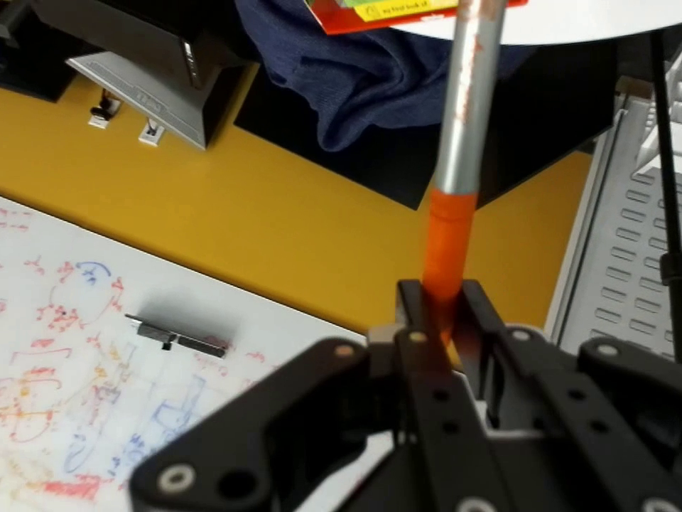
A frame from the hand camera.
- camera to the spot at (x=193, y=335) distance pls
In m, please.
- Approx. 1.468 m.
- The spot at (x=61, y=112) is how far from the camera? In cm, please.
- Approx. 178.0 cm.
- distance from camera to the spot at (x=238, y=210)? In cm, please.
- Approx. 157.1 cm.
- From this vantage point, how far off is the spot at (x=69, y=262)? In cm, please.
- Approx. 159.7 cm.
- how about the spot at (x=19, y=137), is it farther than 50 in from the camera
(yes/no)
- Yes.
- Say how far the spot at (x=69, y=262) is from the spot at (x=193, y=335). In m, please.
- Approx. 0.480 m.
